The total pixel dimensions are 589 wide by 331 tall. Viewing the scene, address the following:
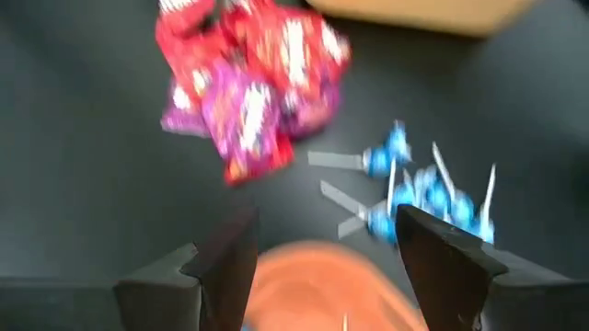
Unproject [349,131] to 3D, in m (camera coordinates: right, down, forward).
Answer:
(0.050, -0.036, 0.299)

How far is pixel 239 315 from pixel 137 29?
0.34 meters

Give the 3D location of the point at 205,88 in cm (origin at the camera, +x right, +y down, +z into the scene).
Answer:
(-9.0, -7.6, 28.7)

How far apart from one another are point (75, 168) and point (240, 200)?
0.529ft

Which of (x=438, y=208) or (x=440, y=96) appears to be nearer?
(x=438, y=208)

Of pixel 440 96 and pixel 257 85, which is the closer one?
pixel 257 85

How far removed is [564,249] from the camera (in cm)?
27.4

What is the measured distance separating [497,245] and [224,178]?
10.31 inches

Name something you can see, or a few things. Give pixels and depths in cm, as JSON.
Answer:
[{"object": "lollipops", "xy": [414, 188], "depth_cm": 27.4}]

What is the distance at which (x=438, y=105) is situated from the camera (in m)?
0.31

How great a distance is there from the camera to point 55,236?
0.27 metres

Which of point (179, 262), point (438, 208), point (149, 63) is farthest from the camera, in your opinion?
point (149, 63)

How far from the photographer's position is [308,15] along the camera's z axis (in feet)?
0.95

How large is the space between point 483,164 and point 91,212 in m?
0.38

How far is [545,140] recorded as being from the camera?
30.2 cm

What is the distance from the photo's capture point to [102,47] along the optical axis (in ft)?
1.03

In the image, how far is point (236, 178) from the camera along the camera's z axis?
10.82 inches

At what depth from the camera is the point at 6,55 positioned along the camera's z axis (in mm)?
309
